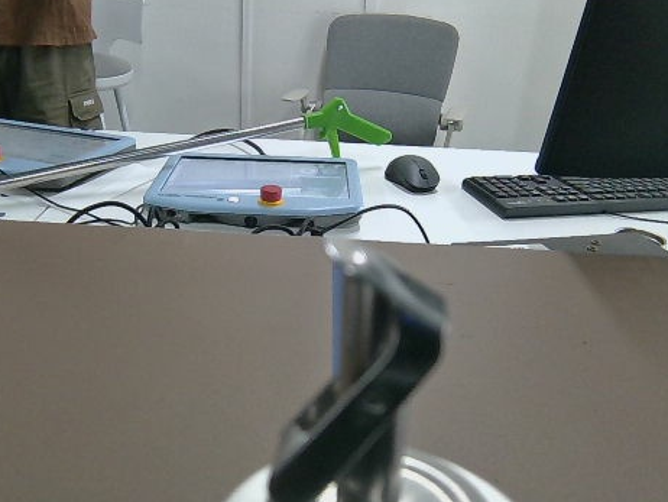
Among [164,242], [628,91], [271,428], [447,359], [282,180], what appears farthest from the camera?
[282,180]

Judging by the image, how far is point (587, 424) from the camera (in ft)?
1.309

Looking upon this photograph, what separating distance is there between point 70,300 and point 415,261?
0.940ft

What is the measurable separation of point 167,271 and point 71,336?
111 mm

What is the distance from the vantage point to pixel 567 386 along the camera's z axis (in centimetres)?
43.3

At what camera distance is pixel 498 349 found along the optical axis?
467 mm

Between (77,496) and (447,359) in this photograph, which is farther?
(447,359)

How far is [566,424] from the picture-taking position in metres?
0.397

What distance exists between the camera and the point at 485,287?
0.550 m

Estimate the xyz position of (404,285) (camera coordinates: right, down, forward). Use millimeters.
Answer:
(18, 9, 174)

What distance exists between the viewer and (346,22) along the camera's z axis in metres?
2.236

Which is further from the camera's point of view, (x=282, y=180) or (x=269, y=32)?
(x=269, y=32)

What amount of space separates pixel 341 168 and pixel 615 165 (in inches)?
16.64

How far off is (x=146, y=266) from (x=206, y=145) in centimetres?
49.3

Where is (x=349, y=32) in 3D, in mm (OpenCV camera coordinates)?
(49, -723, 2243)

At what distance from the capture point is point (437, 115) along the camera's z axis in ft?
7.418

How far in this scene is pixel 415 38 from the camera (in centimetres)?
221.0

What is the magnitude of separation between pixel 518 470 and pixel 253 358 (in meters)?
0.175

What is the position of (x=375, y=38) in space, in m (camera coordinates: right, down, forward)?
(0.134, -0.700, 2.234)

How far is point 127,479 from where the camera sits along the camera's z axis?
1.076 ft

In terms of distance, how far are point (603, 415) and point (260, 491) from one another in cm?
25.9

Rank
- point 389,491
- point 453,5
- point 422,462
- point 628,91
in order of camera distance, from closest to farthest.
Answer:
point 389,491 → point 422,462 → point 628,91 → point 453,5

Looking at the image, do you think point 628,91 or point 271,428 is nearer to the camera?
point 271,428
